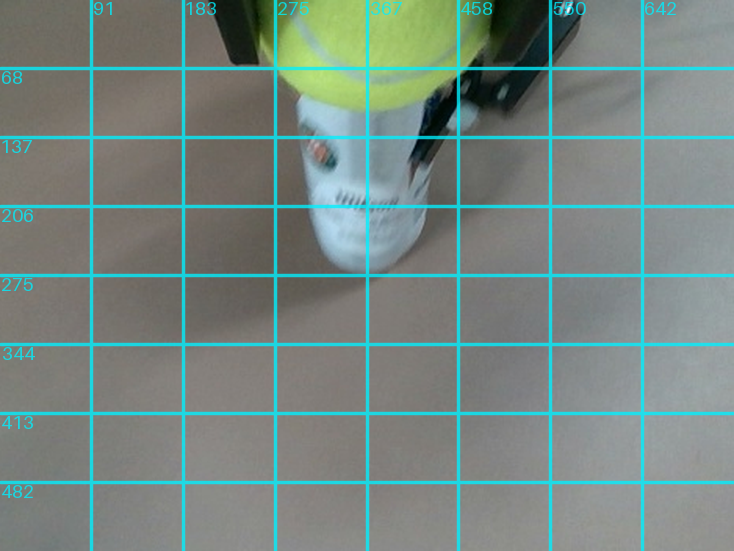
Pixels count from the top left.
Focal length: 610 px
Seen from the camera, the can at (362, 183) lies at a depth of 29.5 cm.
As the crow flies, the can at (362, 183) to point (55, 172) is 27.1 cm.
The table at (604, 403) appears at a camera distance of 37.4 cm.
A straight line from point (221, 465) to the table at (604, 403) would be 23.0 cm long.
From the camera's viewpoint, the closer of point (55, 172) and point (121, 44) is point (55, 172).
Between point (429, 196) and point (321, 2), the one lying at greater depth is point (429, 196).
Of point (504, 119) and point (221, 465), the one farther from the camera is point (504, 119).
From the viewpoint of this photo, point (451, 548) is 33.0 cm away.
